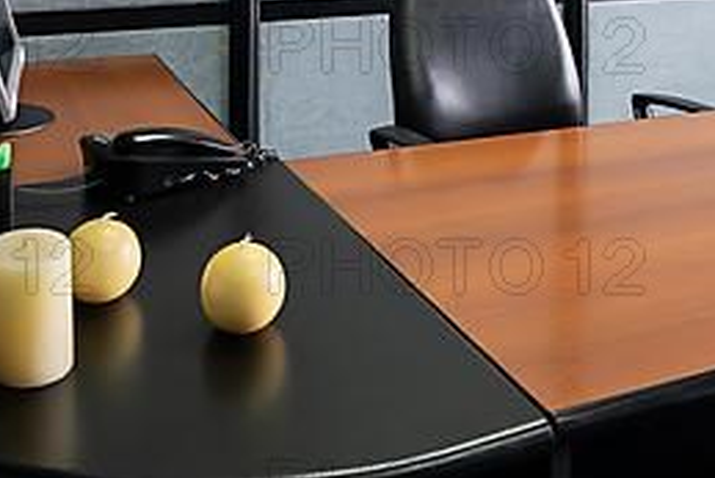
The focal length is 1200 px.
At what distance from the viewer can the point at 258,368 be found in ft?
3.55

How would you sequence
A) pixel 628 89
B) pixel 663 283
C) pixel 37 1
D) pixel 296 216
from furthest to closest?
pixel 628 89 > pixel 37 1 > pixel 296 216 > pixel 663 283

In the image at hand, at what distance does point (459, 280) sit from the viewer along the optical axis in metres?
1.32

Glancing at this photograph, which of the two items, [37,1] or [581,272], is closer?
[581,272]

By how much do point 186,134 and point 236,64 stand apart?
1.46 metres

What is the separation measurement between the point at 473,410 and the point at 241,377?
207mm

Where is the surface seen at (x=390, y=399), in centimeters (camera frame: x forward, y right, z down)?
(101, 3, 13)

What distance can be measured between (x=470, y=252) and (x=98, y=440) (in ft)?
1.88

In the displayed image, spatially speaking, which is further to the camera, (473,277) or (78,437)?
(473,277)

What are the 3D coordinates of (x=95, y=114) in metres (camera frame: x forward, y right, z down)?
(2.30, -0.48, -0.23)

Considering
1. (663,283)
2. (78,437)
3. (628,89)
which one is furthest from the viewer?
(628,89)

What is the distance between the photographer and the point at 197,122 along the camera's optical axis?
2.19 m

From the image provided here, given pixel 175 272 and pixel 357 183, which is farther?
pixel 357 183

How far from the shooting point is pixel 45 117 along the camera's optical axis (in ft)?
7.38

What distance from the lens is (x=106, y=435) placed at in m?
0.97

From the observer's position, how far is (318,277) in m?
1.32

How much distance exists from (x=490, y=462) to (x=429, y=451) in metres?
0.05

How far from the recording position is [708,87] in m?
3.68

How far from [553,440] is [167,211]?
2.49 feet

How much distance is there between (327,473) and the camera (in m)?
0.90

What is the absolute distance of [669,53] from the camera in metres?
3.60

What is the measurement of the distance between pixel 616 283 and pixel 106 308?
52 cm

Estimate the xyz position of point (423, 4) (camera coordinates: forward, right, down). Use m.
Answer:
(2.49, 0.14, -0.49)
